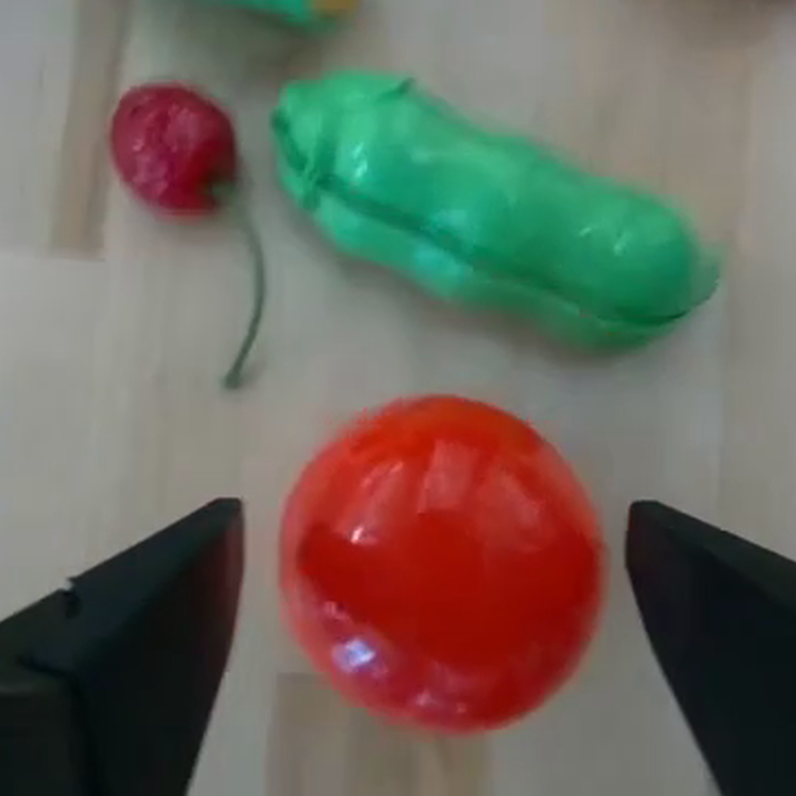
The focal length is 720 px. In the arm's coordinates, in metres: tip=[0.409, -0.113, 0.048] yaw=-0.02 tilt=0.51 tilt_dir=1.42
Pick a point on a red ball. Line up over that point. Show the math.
Red ball: pixel (443, 553)
Going straight down, the gripper lands at: (439, 529)
Offset right in the image ≈ -0.001 m
Offset up in the image ≈ -0.004 m
Image right, in the arm's axes = (cos(yaw), sin(yaw)) = (cos(-0.02), sin(-0.02)) = (1.000, -0.020)
Image up, in the arm's axes = (-sin(yaw), cos(yaw)) = (0.020, 1.000)
Move = offset right × image right + offset up × image up = -0.001 × (1.000, -0.020) + (-0.004) × (0.020, 1.000) = (-0.001, -0.004) m
Goal = tip + move = (0.409, -0.113) + (-0.001, -0.004) = (0.408, -0.117) m
Distance to move = √((-0.001)² + (-0.004)²) = 0.004 m
Lined up to begin with (within 0.02 m)? 0.004 < 0.02, so yes
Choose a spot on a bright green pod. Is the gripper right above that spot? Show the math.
Bright green pod: pixel (438, 197)
Going straight down, the gripper lands at: (439, 529)
Offset right in the image ≈ 0.002 m
Offset up in the image ≈ 0.056 m
Image right, in the arm's axes = (cos(yaw), sin(yaw)) = (cos(-0.02), sin(-0.02)) = (1.000, -0.020)
Image up, in the arm's axes = (-sin(yaw), cos(yaw)) = (0.020, 1.000)
Move = offset right × image right + offset up × image up = 0.002 × (1.000, -0.020) + 0.056 × (0.020, 1.000) = (0.003, 0.056) m
Goal = tip + move = (0.409, -0.113) + (0.003, 0.056) = (0.412, -0.057) m
Distance to move = √(0.003² + 0.056²) = 0.056 m
Lined up (within 0.02 m)? 0.056 ≥ 0.02, so no
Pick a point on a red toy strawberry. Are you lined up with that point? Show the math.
Red toy strawberry: pixel (173, 131)
Going straight down, the gripper lands at: (439, 529)
Offset right in the image ≈ -0.046 m
Offset up in the image ≈ 0.072 m
Image right, in the arm's axes = (cos(yaw), sin(yaw)) = (cos(-0.02), sin(-0.02)) = (1.000, -0.020)
Image up, in the arm's axes = (-sin(yaw), cos(yaw)) = (0.020, 1.000)
Move = offset right × image right + offset up × image up = -0.046 × (1.000, -0.020) + 0.072 × (0.020, 1.000) = (-0.045, 0.073) m
Goal = tip + move = (0.409, -0.113) + (-0.045, 0.073) = (0.364, -0.040) m
Distance to move = √((-0.045)² + 0.073²) = 0.086 m
Lined up (within 0.02 m)? 0.086 ≥ 0.02, so no
